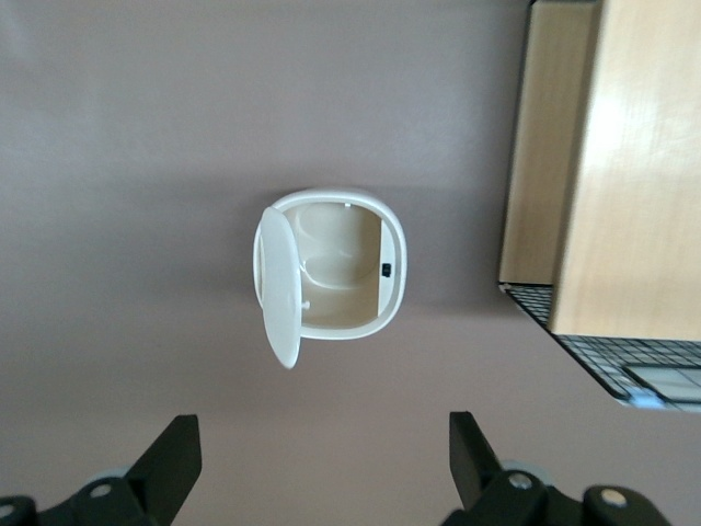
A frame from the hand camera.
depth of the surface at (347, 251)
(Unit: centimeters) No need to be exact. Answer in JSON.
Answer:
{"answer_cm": 50}
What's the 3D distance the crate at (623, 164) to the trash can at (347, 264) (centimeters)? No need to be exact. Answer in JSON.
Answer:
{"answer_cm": 29}
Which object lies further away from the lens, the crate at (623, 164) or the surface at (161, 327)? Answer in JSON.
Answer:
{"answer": "surface at (161, 327)"}
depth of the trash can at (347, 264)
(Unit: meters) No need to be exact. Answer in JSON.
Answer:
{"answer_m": 0.50}
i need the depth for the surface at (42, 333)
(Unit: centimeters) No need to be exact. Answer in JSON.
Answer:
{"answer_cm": 54}
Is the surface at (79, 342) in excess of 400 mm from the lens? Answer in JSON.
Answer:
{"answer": true}
